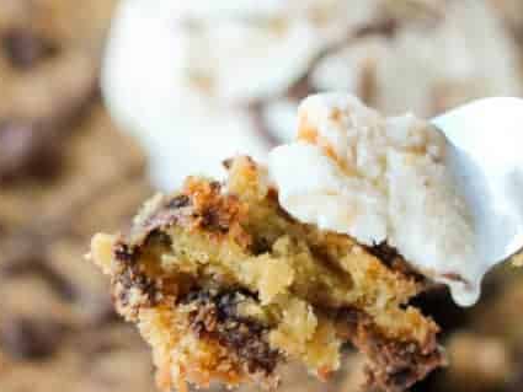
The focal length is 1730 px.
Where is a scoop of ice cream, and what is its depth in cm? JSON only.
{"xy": [379, 187], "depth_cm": 24.1}
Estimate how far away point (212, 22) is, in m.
0.335
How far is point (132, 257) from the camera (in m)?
0.236
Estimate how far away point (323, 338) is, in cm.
24.1
